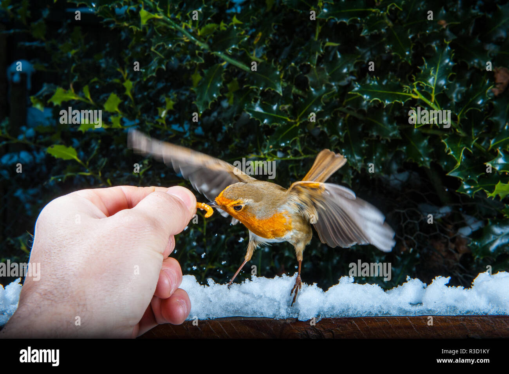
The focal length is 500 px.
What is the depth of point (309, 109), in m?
0.363
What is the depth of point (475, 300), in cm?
30.1
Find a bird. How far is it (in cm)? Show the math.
Pixel: (278, 202)
Endpoints: (127, 143), (394, 241)
Size in the image = sqrt((394 - 127)^2 + (241 - 143)^2) = 284 px
Physical size ≈ 18.0 cm
Depth = focal length * physical size / size in the image = 500 * 18.0 / 284 = 31.7 cm
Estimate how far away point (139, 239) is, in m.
0.267
